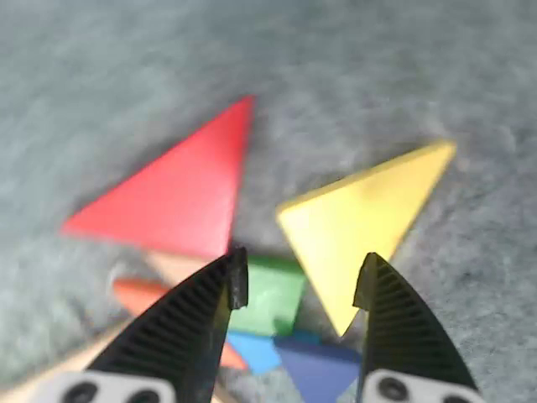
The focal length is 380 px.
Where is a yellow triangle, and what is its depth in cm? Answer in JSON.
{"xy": [361, 214], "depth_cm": 14.7}
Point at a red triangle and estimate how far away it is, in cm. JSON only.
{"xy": [176, 206], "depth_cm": 14.9}
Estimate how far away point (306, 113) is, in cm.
13.5
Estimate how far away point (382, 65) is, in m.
0.127
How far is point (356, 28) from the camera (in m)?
0.122
